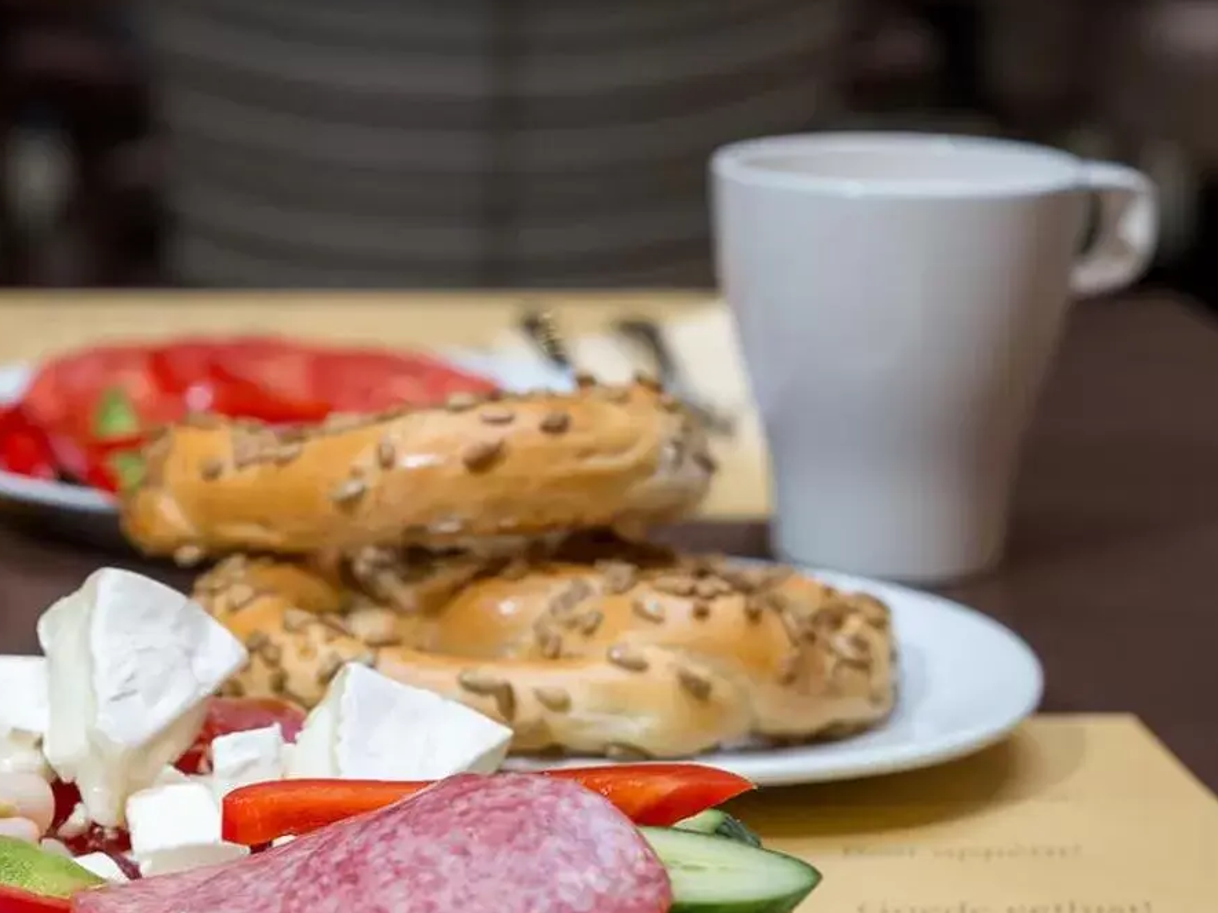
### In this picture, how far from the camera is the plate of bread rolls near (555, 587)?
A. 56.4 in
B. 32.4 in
B

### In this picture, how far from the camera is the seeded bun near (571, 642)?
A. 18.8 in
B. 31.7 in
B

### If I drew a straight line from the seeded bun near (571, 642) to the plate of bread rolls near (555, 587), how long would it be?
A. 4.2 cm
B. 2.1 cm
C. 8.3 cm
B

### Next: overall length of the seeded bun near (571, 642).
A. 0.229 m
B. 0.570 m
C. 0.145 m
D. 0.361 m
C

